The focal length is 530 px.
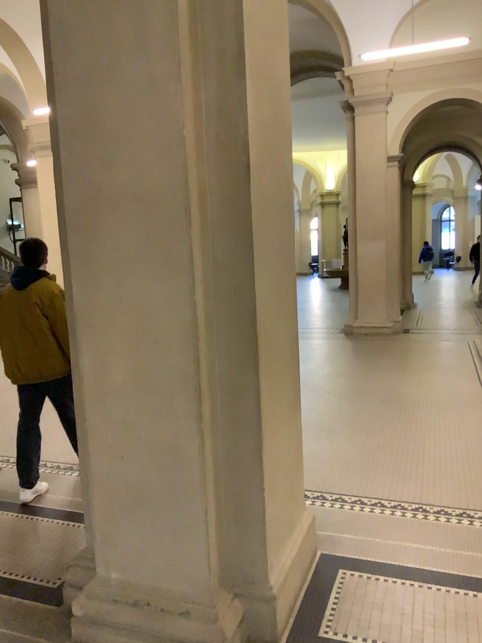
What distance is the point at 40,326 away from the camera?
357cm

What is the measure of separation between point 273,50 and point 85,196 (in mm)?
1049

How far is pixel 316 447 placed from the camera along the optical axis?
4.27 meters

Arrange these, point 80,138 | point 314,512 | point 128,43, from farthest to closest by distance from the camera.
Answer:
point 314,512 → point 80,138 → point 128,43

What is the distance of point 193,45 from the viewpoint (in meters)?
1.97

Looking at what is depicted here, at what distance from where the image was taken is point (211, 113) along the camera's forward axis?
2041 millimetres

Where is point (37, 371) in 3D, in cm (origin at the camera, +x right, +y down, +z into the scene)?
(-137, 39, 360)

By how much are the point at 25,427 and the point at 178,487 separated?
1.99 meters

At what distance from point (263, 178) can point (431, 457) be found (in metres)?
2.71

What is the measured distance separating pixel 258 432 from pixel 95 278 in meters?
0.90

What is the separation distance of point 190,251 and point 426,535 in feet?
6.84

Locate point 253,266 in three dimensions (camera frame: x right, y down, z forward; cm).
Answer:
(5, -19, 208)

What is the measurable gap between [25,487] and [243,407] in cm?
231

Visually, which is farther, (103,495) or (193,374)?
(103,495)

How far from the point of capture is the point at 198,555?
2098 millimetres

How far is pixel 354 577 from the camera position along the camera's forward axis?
257 cm

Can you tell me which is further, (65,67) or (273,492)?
(273,492)

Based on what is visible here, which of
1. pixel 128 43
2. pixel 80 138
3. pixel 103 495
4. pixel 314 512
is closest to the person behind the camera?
pixel 128 43

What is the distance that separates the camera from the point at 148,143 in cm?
193

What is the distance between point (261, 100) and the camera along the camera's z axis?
2213 millimetres

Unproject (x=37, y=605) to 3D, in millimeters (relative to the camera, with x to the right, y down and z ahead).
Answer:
(-939, 1349, 2469)

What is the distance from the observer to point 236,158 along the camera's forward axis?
6.63ft

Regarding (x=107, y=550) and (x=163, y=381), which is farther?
(x=107, y=550)
